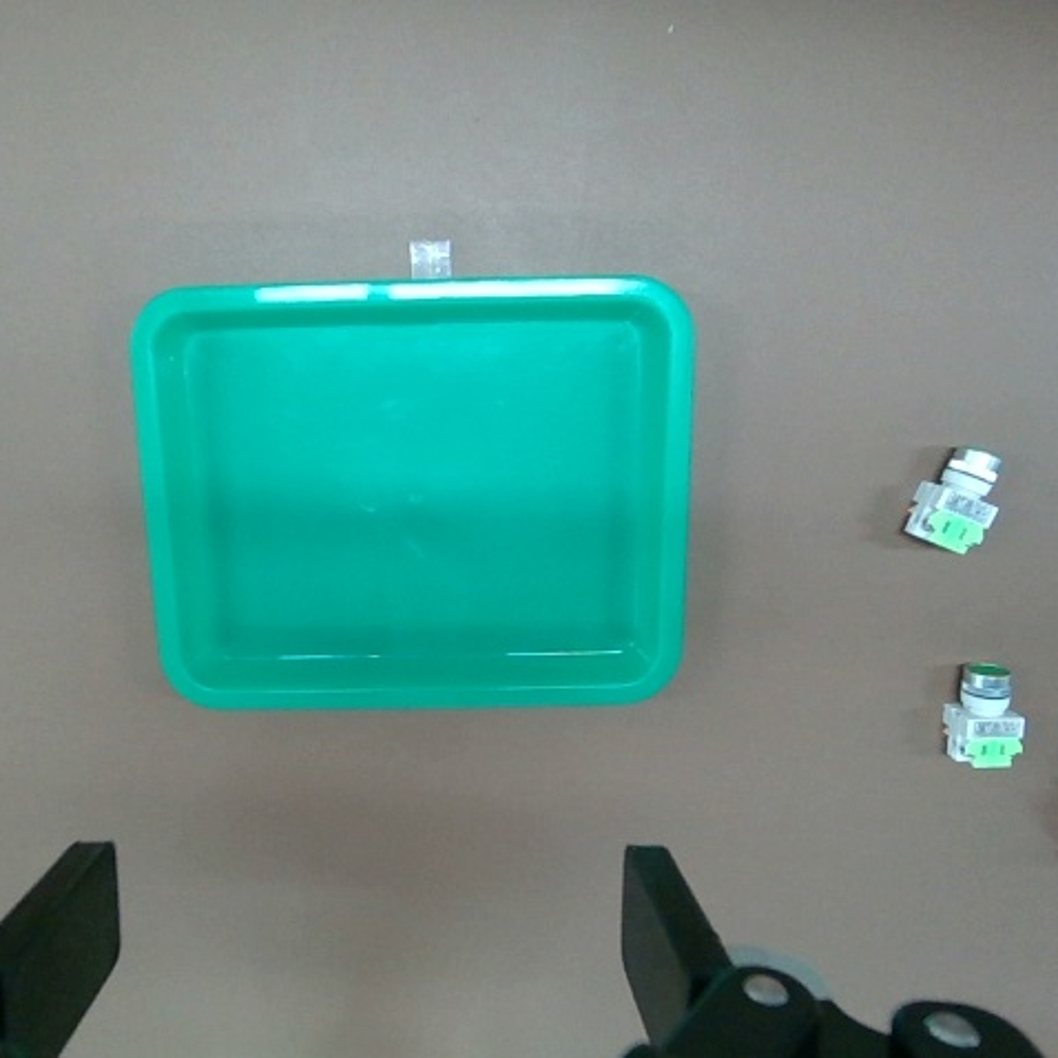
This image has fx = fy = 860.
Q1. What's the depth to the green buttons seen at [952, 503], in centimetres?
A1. The depth is 52.3 centimetres.

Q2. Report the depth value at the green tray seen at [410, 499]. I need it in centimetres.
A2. 55.1 centimetres or so.

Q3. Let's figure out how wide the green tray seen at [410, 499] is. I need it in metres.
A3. 0.331 metres

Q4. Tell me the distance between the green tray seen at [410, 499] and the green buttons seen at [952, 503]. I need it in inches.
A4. It's about 13.2 inches.

